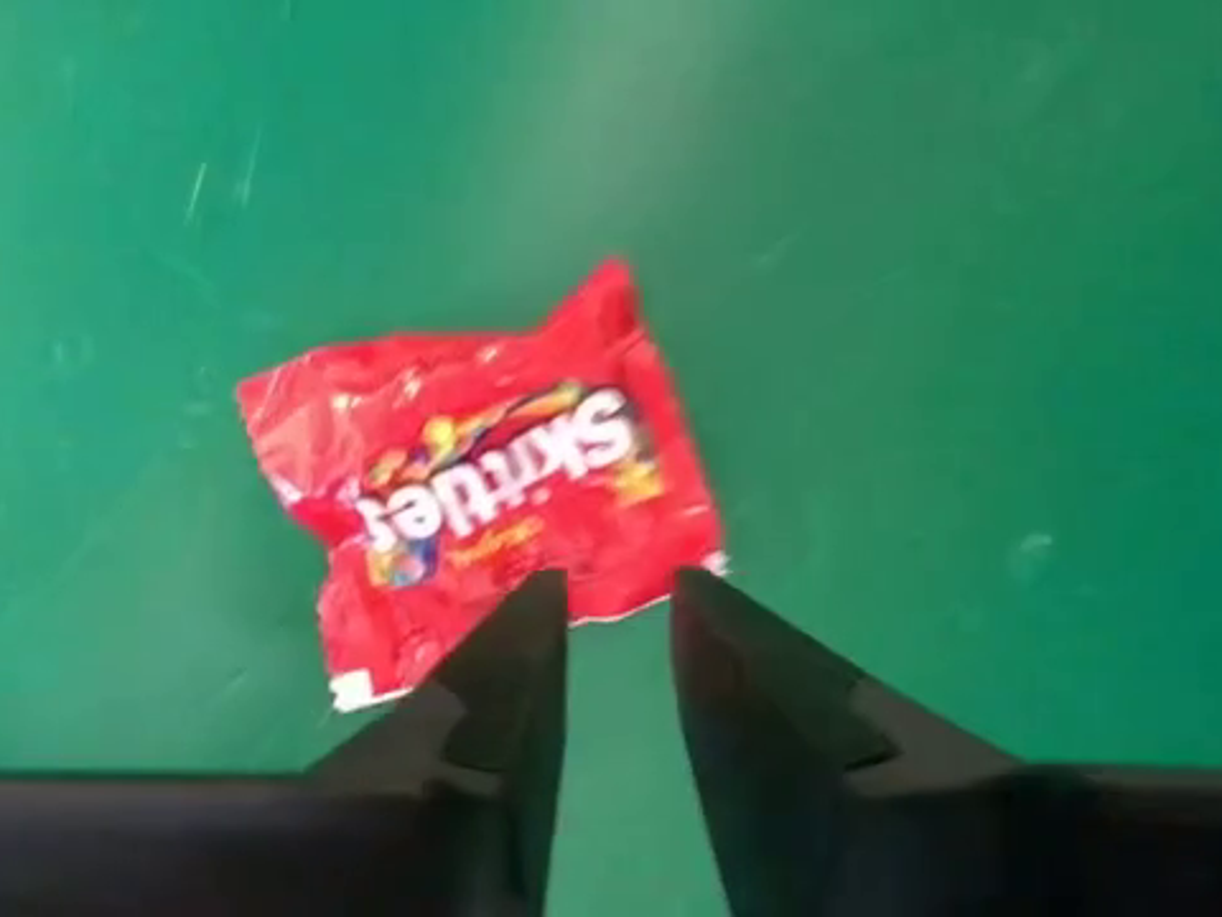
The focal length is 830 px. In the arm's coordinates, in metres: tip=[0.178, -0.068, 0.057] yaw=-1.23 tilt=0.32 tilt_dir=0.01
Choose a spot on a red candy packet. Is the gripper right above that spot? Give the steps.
Red candy packet: pixel (477, 457)
Where the gripper would land: (572, 546)
Error right in the image ~ -0.019 m
Error up in the image ~ 0.018 m
Image right, in the arm's axes = (cos(yaw), sin(yaw)) = (cos(-1.23), sin(-1.23)) = (0.334, -0.942)
Image up, in the arm's axes = (-sin(yaw), cos(yaw)) = (0.942, 0.334)
Move = error right * image right + error up * image up = -0.019 * (0.334, -0.942) + 0.018 * (0.942, 0.334) = (0.011, 0.024) m
Goal = tip + move = (0.178, -0.068) + (0.011, 0.024) = (0.189, -0.044) m
Length of the move = sqrt(0.011**2 + 0.024**2) = 0.026 m
Lined up (within 0.02 m)? 0.026 >= 0.02, so no
